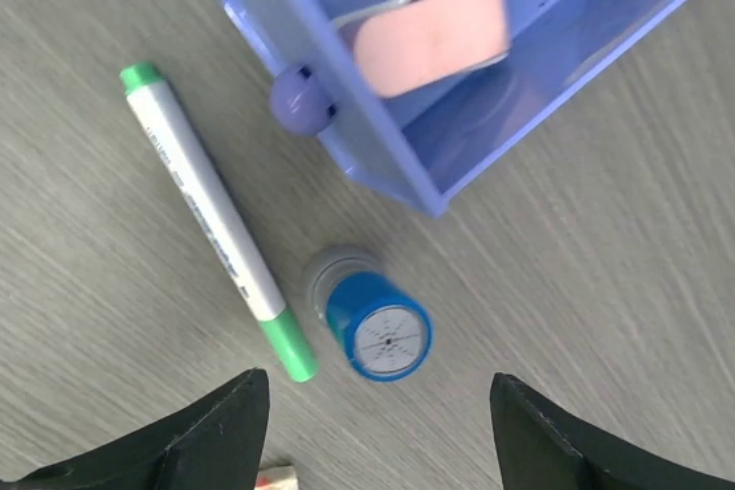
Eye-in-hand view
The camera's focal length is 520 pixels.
Q: Would the gripper still be short of the purple bin @ (400, 164) after advancing 0.055m in the direction it points? Yes or no?
A: No.
